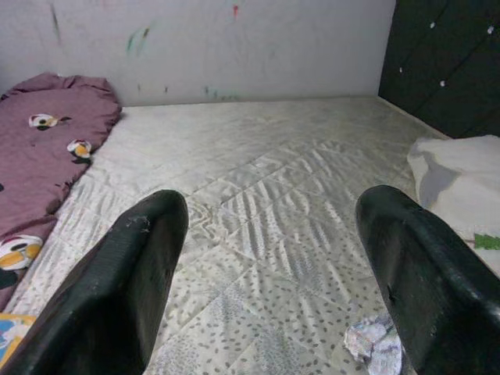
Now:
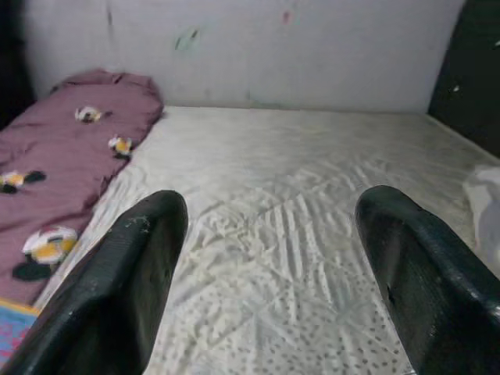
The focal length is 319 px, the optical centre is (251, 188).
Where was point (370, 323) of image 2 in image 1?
[326, 288]
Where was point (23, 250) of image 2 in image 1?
out of view
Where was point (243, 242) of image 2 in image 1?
[208, 230]
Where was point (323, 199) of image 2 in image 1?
[283, 183]
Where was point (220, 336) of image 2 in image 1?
[190, 316]
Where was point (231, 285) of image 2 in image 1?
[198, 269]
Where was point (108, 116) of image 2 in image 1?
[64, 121]
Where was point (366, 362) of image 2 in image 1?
[322, 321]
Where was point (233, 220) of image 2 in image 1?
[197, 211]
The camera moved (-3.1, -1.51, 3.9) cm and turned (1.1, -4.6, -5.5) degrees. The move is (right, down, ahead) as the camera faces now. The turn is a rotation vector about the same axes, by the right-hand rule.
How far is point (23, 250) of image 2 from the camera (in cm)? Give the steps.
Same point in image 1: out of view, so can't triangulate
Estimated depth ~ 59.2 cm
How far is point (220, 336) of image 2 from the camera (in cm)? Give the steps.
Same point in image 1: (190, 316)
Lens distortion: small
With the camera's turn undone = (190, 316) rotated by (-1.1, 4.6, 5.5) degrees = (204, 316)
Shift in y = 316 - 336 = -20 px
Pixels from centre = 316 - 188 = 128 px
Depth = (focal length * move down - pixels from centre * move ahead) / shift = (319 * (-1.51) - 128 * 3.9) / (-20) = (-481.69 - 499.2) / (-20) = -980.89 / (-20) = 49.0 cm
